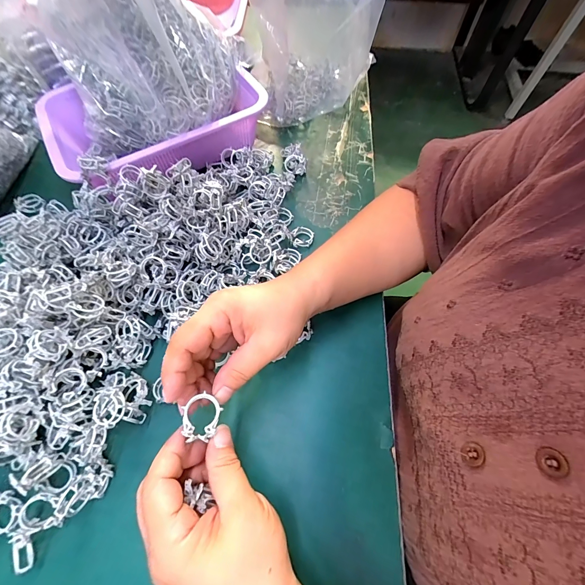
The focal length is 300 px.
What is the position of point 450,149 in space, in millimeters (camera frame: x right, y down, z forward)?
(142, -128, 264)

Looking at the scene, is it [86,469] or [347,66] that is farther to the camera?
[347,66]

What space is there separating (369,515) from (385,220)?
0.852 feet

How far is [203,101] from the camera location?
0.349 metres

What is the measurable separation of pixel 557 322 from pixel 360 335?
17.1cm

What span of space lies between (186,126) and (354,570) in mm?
471

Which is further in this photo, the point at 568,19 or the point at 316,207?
the point at 568,19

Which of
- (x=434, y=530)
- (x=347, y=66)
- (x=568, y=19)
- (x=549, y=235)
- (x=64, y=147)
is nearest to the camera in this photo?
(x=549, y=235)

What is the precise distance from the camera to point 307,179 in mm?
411

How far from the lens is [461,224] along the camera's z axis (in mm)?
254

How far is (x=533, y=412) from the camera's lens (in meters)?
0.152

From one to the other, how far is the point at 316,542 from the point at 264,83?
0.572 meters

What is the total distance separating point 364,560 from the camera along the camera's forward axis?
226 millimetres

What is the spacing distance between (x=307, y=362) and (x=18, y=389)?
25.0 cm

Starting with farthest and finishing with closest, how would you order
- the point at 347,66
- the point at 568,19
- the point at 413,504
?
the point at 568,19 → the point at 347,66 → the point at 413,504

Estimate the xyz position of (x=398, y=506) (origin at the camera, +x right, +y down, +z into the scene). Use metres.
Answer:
(0.087, 0.176, 0.243)

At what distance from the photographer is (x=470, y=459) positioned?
169 millimetres

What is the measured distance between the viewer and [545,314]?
159mm

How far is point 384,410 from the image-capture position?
0.273 metres

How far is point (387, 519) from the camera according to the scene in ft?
0.781

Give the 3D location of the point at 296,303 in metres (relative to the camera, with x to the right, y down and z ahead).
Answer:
(0.003, 0.009, 0.226)

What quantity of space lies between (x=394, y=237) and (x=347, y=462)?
0.683 ft

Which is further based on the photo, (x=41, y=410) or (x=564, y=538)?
(x=41, y=410)
